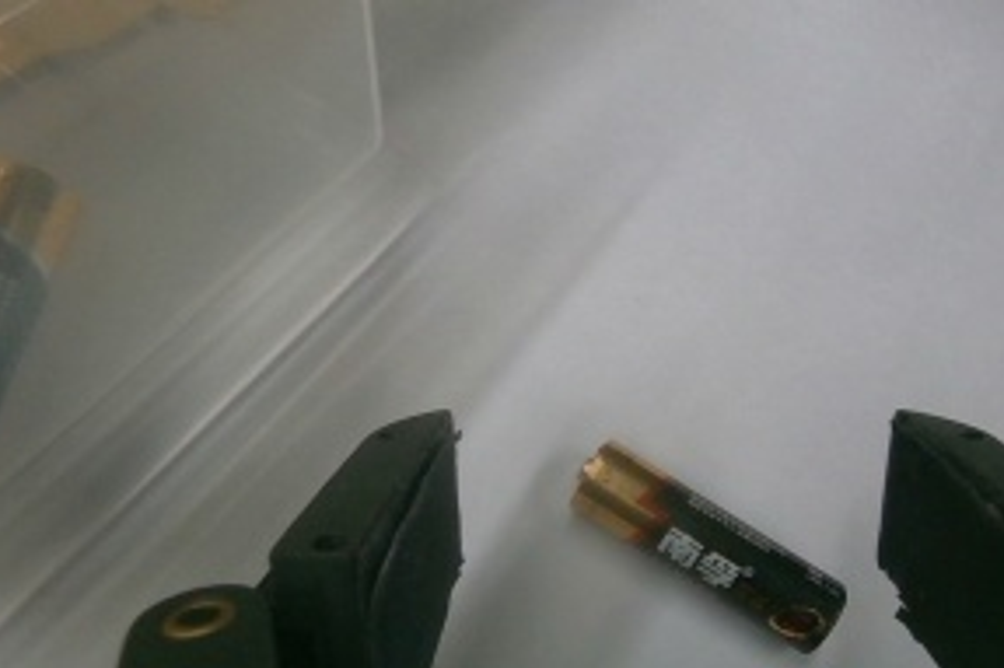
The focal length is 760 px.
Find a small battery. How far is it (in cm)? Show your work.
Position in the image: (631, 498)
Opposite edges: (586, 469), (835, 625)
Apparent span = sqrt((835 - 586)^2 + (625 - 469)^2) = 294 px
True span: about 5.0 cm
Distance from the camera = focal length * true span / apparent span = 760 * 5.0 / 294 = 12.9 cm
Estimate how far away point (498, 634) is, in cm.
13.4
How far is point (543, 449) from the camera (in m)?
0.148
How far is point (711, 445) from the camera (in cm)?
15.4
